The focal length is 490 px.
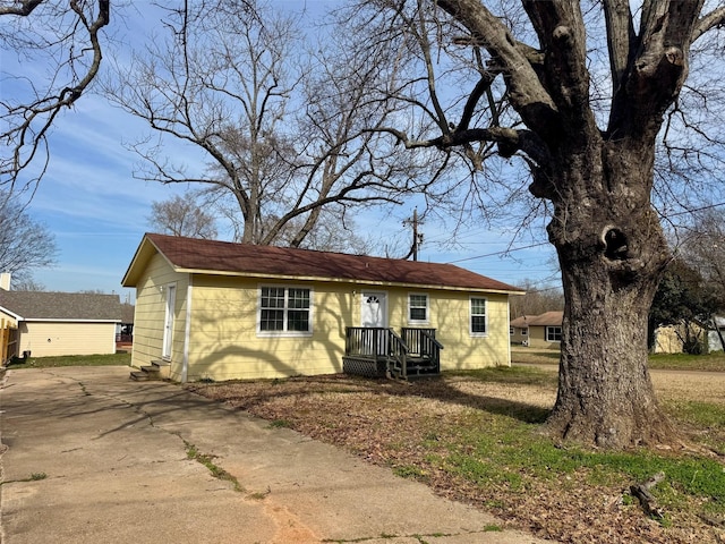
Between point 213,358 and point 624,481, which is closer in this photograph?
point 624,481

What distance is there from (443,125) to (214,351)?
7.74 m

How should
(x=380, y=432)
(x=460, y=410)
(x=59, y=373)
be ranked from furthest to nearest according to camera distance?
(x=59, y=373), (x=460, y=410), (x=380, y=432)

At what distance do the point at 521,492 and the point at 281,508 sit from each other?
2.05m

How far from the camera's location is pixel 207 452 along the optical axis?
554 cm

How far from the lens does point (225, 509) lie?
382 cm

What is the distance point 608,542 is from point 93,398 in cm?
912

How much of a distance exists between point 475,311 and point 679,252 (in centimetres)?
1087

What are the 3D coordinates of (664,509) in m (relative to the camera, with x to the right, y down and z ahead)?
(2.38, 1.87, 3.89)

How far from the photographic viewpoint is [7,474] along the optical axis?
4625mm

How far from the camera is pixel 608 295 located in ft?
19.2

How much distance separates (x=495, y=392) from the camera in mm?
10352

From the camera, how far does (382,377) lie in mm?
12633

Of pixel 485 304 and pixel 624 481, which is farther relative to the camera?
pixel 485 304

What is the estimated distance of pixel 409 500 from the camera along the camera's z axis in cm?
412

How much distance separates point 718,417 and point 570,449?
12.8 feet

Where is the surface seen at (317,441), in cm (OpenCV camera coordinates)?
(-56, 210, 613)

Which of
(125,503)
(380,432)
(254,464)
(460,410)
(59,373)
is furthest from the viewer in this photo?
(59,373)

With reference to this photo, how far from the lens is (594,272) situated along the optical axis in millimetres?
5898

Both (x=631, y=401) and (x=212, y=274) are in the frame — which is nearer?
(x=631, y=401)

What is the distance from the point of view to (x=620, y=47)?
649 centimetres

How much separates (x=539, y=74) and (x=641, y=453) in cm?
481

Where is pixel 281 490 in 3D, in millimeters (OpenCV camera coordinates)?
(-707, 1904, 4312)
